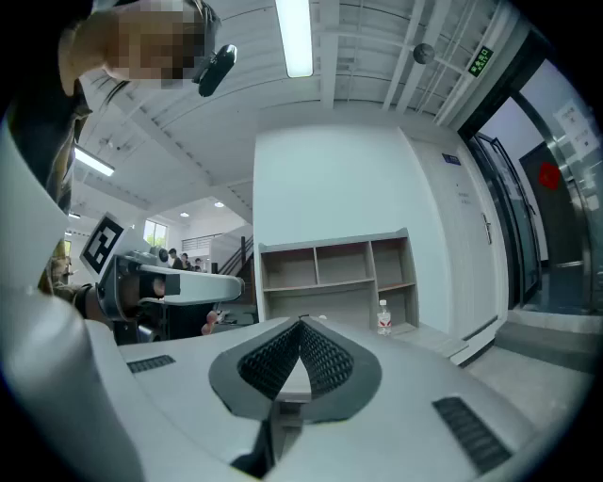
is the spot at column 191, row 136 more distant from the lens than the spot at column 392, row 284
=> yes
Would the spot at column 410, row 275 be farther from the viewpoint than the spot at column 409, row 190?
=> no
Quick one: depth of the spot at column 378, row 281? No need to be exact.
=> 81 cm
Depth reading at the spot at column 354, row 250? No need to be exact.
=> 86 cm
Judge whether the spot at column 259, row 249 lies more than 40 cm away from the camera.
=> yes
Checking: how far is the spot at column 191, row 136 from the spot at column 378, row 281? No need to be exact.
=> 250 cm
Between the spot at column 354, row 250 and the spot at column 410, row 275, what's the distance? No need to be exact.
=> 37 cm
